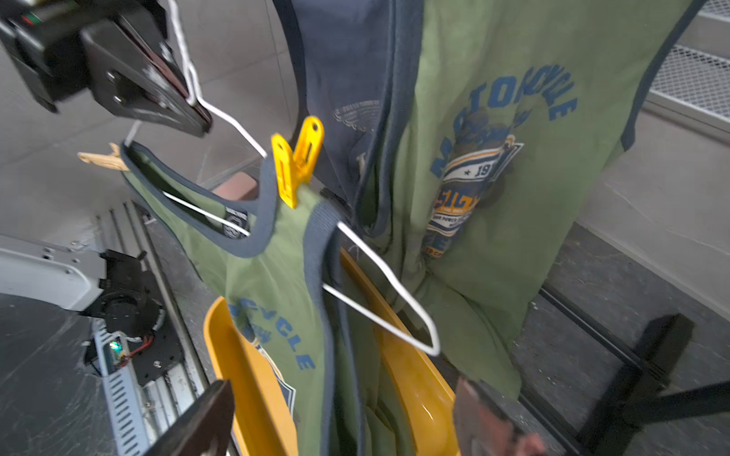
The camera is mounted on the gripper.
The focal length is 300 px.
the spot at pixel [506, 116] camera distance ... 0.282 m.
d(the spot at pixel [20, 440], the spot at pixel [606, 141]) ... 0.862 m.
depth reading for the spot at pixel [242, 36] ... 0.629 m.
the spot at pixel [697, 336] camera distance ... 0.515 m.
